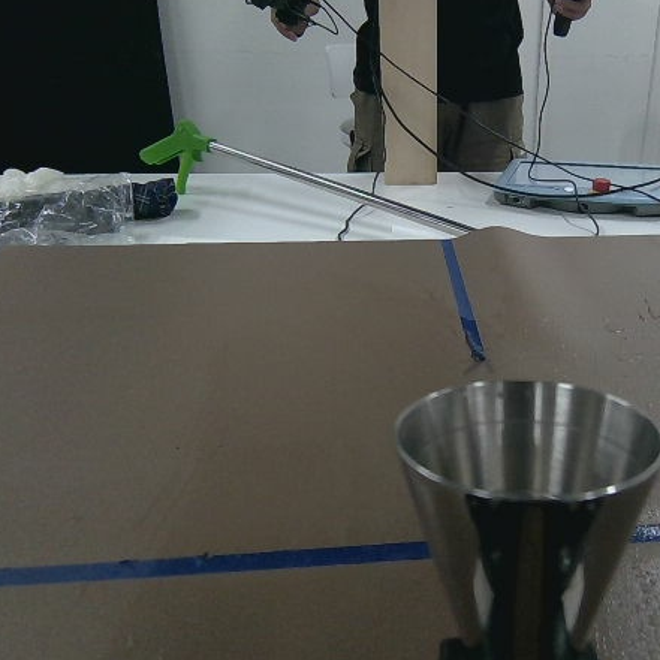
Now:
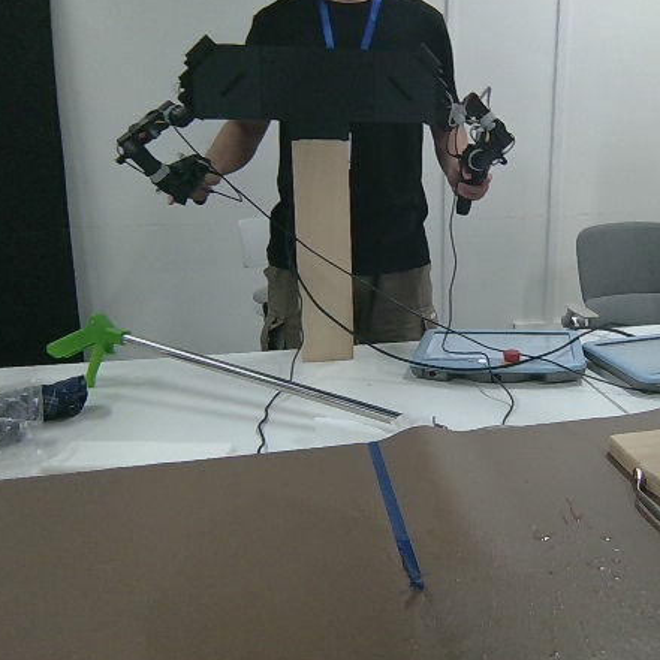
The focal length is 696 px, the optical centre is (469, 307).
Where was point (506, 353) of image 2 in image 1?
[595, 182]
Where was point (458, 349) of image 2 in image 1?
[545, 177]
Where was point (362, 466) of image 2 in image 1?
[434, 257]
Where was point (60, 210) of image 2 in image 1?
[154, 31]
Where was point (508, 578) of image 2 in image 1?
[574, 361]
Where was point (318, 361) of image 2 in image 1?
[401, 184]
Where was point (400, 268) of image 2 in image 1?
[490, 97]
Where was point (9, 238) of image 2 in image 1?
[108, 59]
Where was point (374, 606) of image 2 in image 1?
[434, 372]
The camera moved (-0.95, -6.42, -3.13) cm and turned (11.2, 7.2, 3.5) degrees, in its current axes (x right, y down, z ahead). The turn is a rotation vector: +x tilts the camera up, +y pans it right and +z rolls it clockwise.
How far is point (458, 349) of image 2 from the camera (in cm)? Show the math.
Same point in image 1: (545, 177)
Lens distortion: small
With the camera's turn undone = (545, 177) rotated by (-11.2, -7.2, -3.5) degrees = (453, 313)
Parallax in y = 313 − 349 = -36 px
Pixels from centre = 313 − 307 = 6 px
Depth = (focal length × move down − pixels from centre × move ahead) / parallax = (696 × (-6.42) − 6 × (-3.13)) / (-36) = (-4468.32 − (-18.78)) / (-36) = -4449.54 / (-36) = 123.6 cm
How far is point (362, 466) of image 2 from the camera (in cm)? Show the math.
Same point in image 1: (434, 257)
Lens distortion: small
With the camera's turn undone = (434, 257) rotated by (-11.2, -7.2, -3.5) degrees = (346, 399)
Parallax in y = 399 − 466 = -67 px
Pixels from centre = 399 − 307 = 92 px
Depth = (focal length × move down − pixels from centre × move ahead) / parallax = (696 × (-6.42) − 92 × (-3.13)) / (-67) = (-4468.32 − (-287.96)) / (-67) = -4180.36 / (-67) = 62.4 cm
